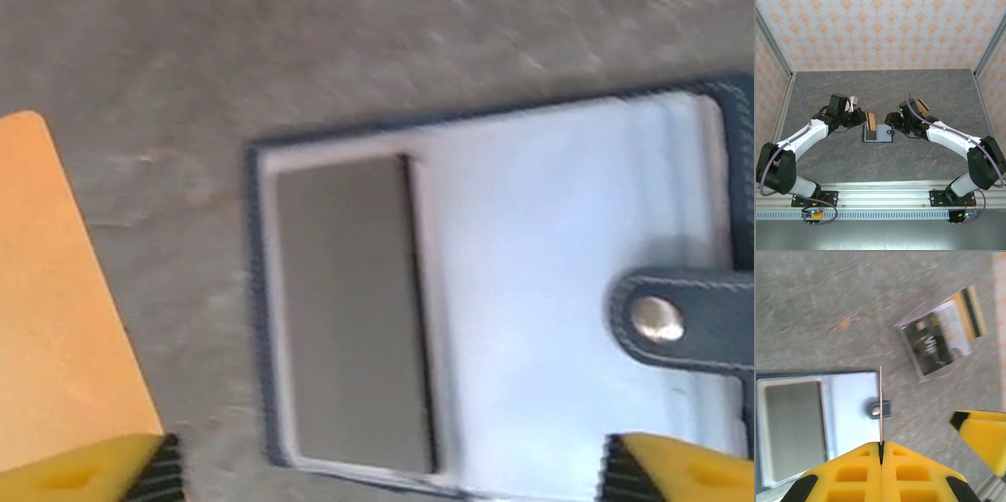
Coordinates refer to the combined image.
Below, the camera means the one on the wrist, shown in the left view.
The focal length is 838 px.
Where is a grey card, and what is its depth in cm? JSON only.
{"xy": [355, 317], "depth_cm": 23.4}
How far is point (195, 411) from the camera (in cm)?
29.4
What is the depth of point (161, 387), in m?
0.306
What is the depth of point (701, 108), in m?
0.177
